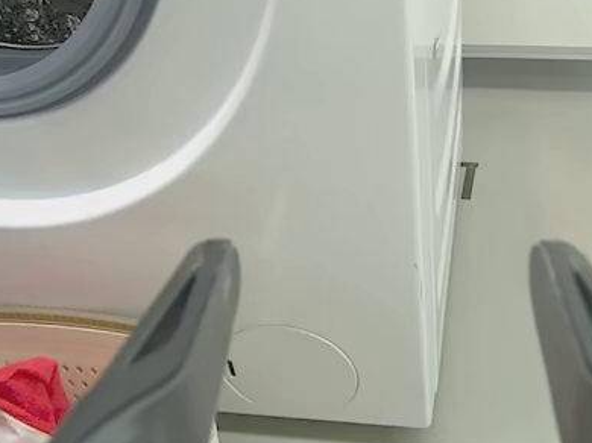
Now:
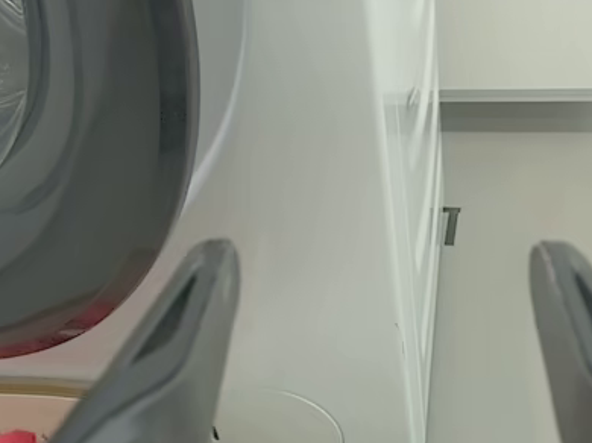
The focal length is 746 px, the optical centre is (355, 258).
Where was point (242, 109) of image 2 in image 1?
[271, 43]
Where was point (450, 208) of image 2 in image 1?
[468, 163]
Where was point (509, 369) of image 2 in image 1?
[521, 322]
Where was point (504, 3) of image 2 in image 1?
out of view
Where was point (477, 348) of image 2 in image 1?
[490, 300]
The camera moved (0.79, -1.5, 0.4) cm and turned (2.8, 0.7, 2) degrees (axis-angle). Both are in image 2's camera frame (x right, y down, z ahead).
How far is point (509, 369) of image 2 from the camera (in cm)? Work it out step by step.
Match in image 1: (521, 322)
Lens distortion: small
Without the rotation = (521, 322) rotated by (-2.8, -0.7, -2) degrees = (515, 353)
Parallax in y = 353 - 369 = -16 px
Pixels from centre = 353 - 258 = 95 px
Depth = (focal length · move down - pixels from centre · move ahead) / parallax = (746 · (-1.5) - 95 · 0.4) / (-16) = (-1119 - 38) / (-16) = -1157 / (-16) = 72.3 cm
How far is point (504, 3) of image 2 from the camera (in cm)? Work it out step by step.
Match in image 1: out of view, so can't triangulate
Depth by eye ≈ 97.5 cm
